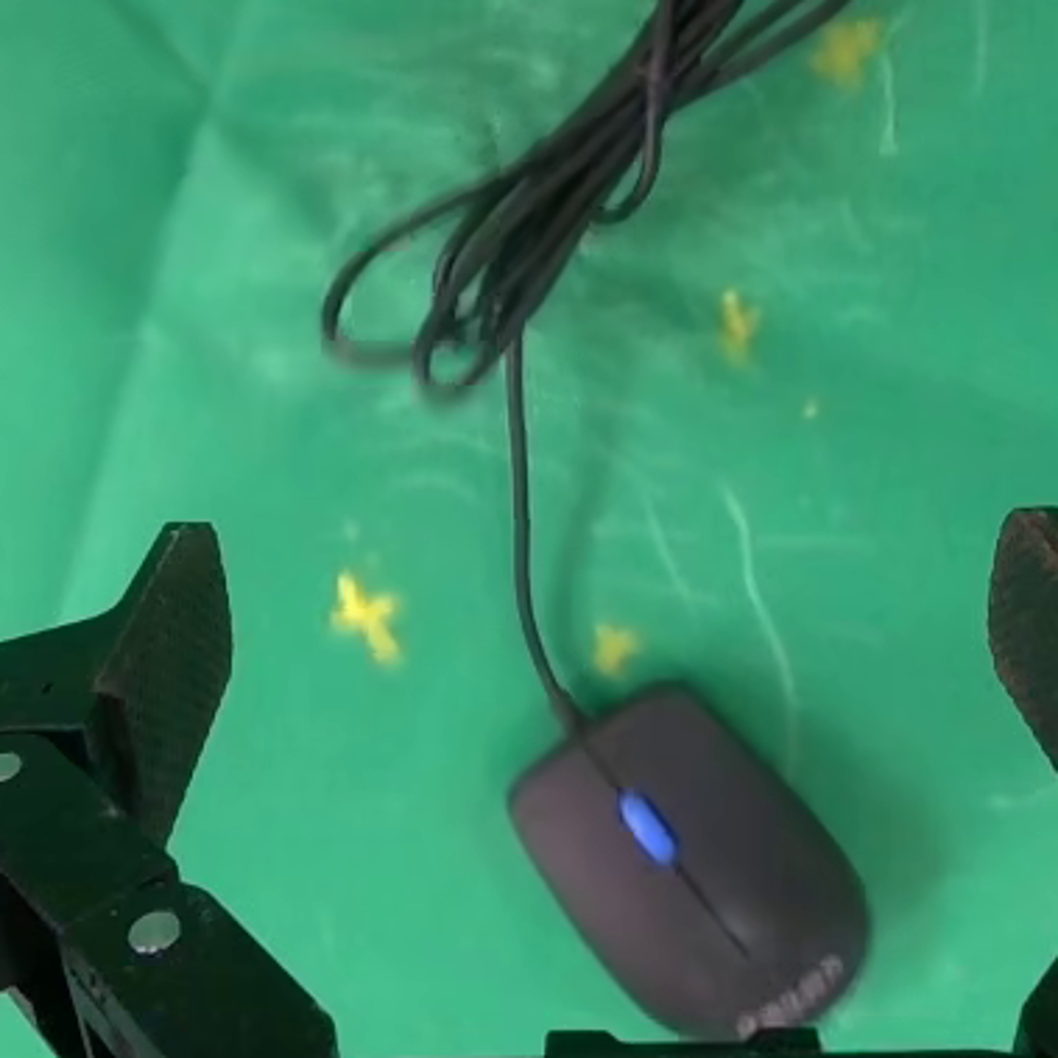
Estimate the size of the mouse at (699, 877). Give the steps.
Actual span ≈ 9.1 cm
Opposite edges: (584, 728), (810, 1019)
Span in pixels = √((810 - 584)² + (1019 - 728)²) = 368 px
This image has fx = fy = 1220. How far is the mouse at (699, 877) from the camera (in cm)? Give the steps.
Distance = focal length · actual span / span in pixels = 1220 · 9.1 / 368 = 30.2 cm
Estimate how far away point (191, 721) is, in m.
0.13
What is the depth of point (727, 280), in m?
0.26
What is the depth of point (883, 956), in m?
0.34
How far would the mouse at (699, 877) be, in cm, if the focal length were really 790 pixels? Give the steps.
Distance = focal length · actual span / span in pixels = 790 · 9.1 / 368 = 19.5 cm
